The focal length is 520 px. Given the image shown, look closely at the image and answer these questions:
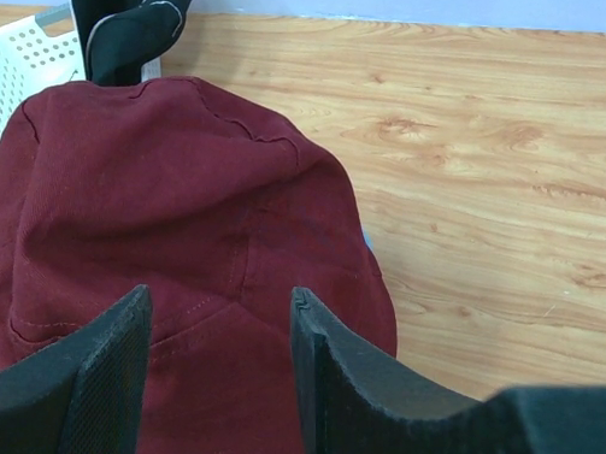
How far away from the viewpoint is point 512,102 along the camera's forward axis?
55.0cm

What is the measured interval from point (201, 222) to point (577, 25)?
540 mm

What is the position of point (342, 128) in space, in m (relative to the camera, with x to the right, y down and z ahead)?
(0.041, -0.107, 0.570)

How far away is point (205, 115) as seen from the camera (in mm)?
217

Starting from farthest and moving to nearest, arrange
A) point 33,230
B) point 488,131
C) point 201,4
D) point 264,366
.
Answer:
point 201,4 > point 488,131 > point 264,366 > point 33,230

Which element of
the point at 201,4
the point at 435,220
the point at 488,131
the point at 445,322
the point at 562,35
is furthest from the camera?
the point at 201,4

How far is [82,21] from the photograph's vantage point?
0.499 meters

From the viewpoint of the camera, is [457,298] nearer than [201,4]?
Yes

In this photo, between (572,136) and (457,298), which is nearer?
(457,298)

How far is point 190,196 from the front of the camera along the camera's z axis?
185 millimetres

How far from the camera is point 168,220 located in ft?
0.590

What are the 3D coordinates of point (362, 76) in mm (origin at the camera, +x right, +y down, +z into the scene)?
(65, -170, 599)

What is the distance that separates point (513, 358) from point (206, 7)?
1.845ft

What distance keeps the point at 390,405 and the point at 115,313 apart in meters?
0.071

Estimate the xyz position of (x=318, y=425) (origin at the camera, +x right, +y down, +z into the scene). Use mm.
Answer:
(3, 39, 102)

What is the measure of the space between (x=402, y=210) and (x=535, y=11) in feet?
0.861

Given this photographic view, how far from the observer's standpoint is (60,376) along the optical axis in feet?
0.256

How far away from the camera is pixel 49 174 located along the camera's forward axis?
0.542ft

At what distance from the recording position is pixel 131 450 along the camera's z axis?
0.384 feet

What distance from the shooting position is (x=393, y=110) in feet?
1.870

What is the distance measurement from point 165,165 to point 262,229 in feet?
0.155

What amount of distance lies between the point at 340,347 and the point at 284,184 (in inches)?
5.05

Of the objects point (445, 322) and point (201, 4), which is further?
point (201, 4)
